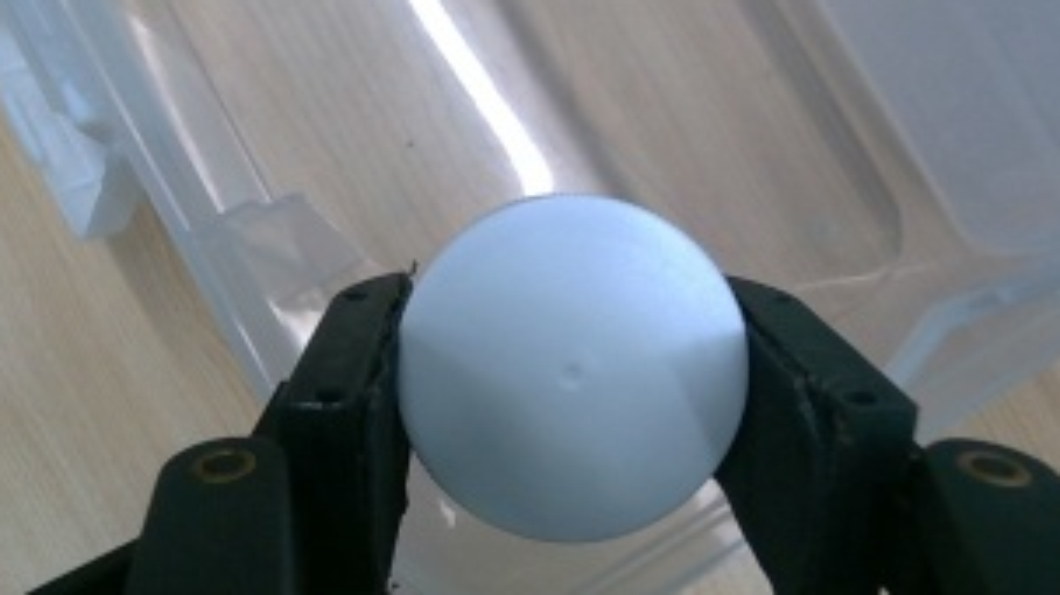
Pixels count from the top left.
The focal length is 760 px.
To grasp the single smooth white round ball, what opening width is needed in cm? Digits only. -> 4.0
